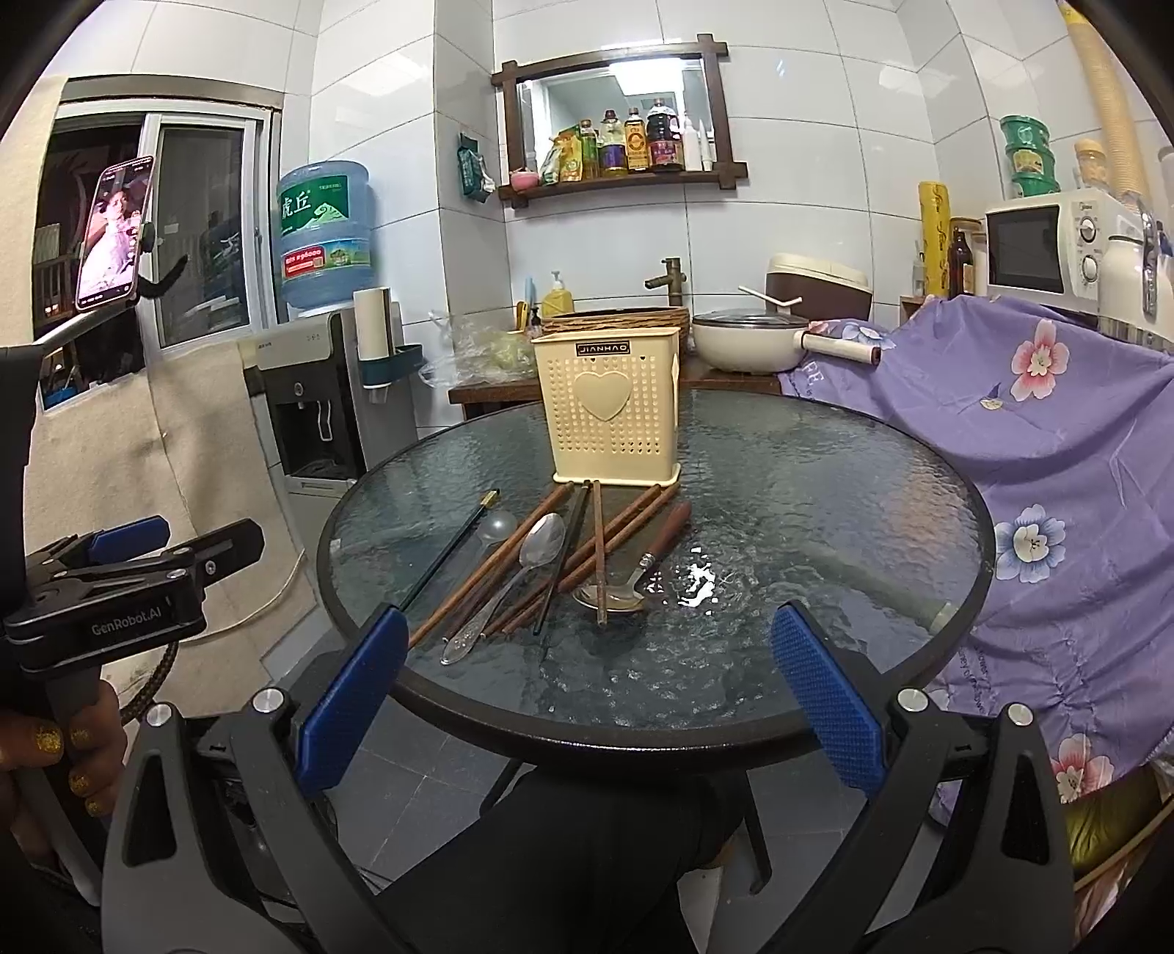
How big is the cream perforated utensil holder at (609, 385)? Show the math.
Physical span ~ 15.8 cm
Edges: (605, 329), (611, 483)
Span in pixels = sqrt((611 - 605)**2 + (483 - 329)**2) = 154 px
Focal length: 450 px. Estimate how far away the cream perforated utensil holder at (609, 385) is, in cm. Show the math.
Depth = focal length * physical span / span in pixels = 450 * 15.8 / 154 = 46.2 cm
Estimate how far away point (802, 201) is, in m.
1.078
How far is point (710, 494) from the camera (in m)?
0.433
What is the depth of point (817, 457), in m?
0.497
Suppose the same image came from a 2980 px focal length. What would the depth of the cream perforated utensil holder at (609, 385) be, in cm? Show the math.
Depth = focal length * physical span / span in pixels = 2980 * 15.8 / 154 = 305.7 cm
